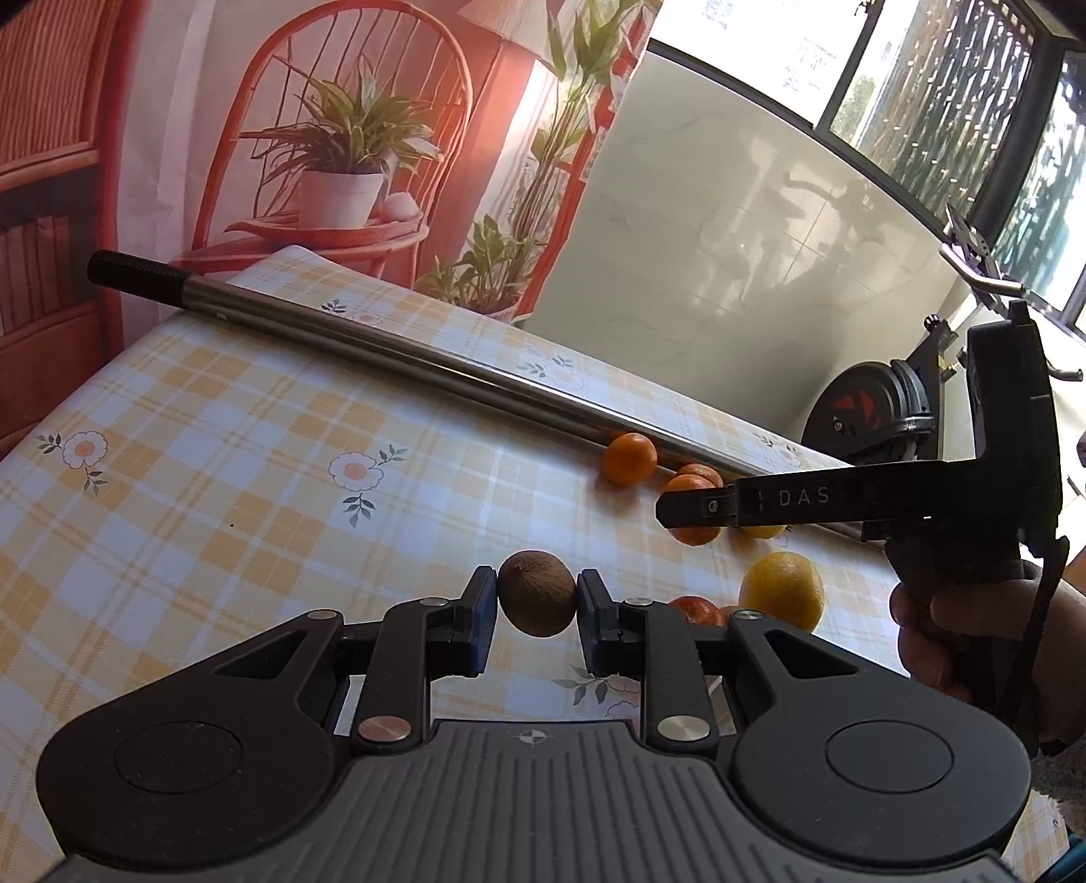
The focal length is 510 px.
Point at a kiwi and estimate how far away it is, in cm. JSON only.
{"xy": [537, 589], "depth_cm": 13.4}
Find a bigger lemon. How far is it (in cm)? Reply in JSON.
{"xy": [782, 583], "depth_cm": 26.1}
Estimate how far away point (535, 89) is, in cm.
72.5
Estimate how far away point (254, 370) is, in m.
0.30
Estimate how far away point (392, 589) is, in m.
0.23
